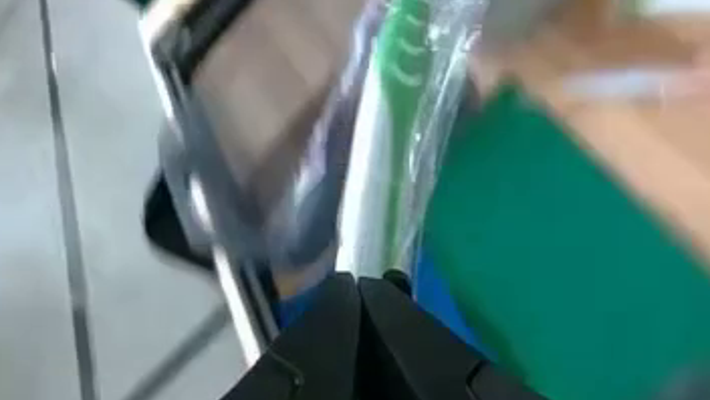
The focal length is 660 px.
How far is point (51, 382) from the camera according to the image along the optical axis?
7.612 feet

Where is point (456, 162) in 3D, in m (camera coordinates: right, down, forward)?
(0.061, -0.023, 0.400)

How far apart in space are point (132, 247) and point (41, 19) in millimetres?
2684

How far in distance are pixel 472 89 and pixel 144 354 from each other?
1.856m

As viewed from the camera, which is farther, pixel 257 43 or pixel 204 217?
pixel 257 43

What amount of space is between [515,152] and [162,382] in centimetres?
176.5

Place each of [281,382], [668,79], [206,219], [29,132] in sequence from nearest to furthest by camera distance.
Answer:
[281,382] → [668,79] → [206,219] → [29,132]

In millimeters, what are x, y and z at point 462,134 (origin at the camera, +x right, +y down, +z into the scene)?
(65, -40, 406)

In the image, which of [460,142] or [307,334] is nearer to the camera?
[307,334]

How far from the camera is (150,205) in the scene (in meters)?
0.521

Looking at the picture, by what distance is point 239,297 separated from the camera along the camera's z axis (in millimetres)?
454

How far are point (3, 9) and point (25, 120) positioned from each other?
1.868 meters

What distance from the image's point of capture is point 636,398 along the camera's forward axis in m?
0.290

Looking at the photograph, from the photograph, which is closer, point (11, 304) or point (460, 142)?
point (460, 142)

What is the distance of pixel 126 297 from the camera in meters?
2.225

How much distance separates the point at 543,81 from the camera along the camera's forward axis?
387 millimetres

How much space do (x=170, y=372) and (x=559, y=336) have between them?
1.770 m

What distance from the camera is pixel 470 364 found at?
0.074m

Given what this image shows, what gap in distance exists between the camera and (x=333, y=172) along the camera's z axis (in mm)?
424

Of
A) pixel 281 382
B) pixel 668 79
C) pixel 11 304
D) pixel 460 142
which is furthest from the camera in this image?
pixel 11 304

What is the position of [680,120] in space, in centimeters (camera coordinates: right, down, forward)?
(15.8, -3.9, 32.8)

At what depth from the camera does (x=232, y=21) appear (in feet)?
2.126
